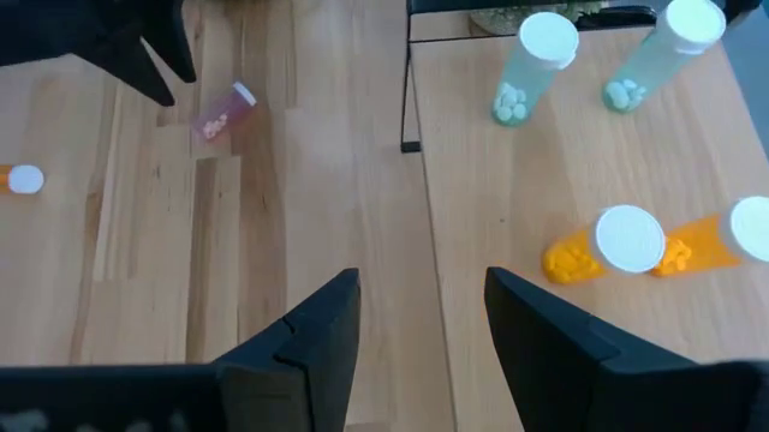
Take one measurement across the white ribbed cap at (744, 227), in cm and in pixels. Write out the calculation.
Real span ≈ 2.3 cm
Opposite edges: (744, 198), (744, 256)
Span in pixels = 256 − 198 = 58 px
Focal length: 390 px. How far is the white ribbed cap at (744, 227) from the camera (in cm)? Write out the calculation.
Distance from the camera = focal length × real span / span in pixels = 390 × 2.3 / 58 = 15.5 cm
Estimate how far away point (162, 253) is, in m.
0.354
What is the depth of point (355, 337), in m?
0.094
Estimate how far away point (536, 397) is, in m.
0.078
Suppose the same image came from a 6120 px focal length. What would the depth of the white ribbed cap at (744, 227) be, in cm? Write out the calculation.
Distance from the camera = focal length × real span / span in pixels = 6120 × 2.3 / 58 = 242.7 cm
